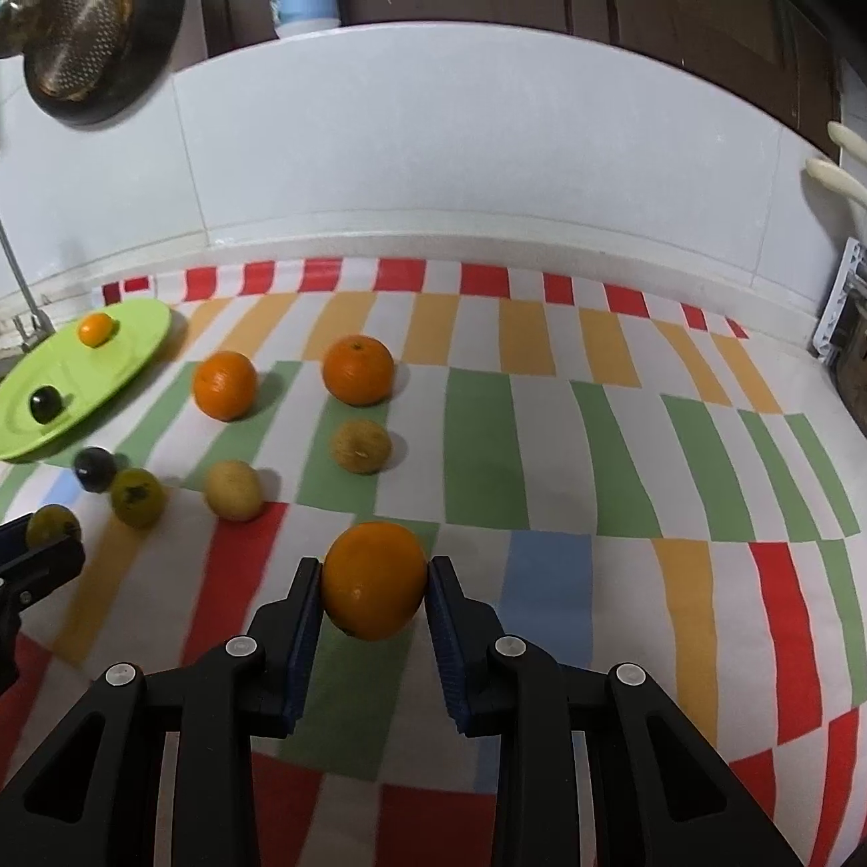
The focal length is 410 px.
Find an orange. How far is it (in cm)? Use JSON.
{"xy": [373, 582], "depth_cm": 10.1}
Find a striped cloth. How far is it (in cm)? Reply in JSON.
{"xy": [614, 461], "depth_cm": 19.0}
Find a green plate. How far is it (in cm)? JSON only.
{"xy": [85, 374], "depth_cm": 29.2}
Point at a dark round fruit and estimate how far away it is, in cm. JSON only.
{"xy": [95, 467], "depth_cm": 19.3}
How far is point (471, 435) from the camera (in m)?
0.21
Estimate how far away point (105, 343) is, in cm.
32.5
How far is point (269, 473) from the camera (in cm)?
20.3
